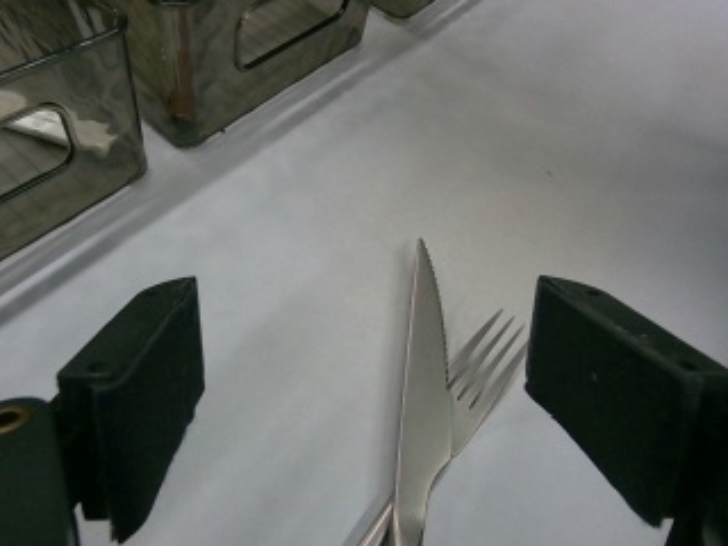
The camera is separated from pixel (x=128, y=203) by 8.5 inches.
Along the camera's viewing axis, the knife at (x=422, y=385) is 7.9 inches out.
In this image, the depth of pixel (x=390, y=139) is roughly 10.9 inches.
